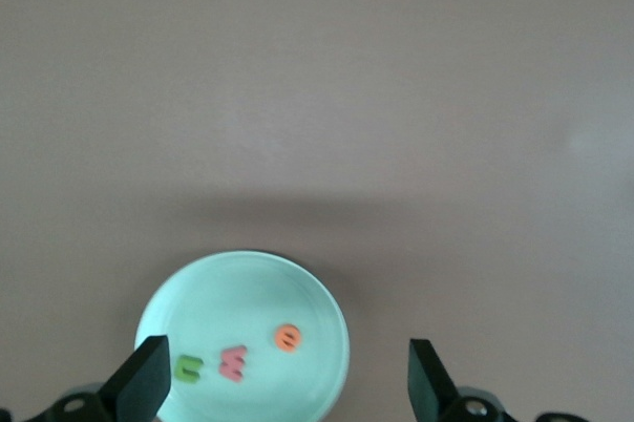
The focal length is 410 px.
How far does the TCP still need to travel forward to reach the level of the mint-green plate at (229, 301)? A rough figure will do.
About 9 inches.
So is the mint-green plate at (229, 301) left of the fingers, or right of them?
From what I can see, left.
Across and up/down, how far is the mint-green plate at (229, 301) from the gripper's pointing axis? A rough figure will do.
Go 3 inches to the left and 3 inches down.
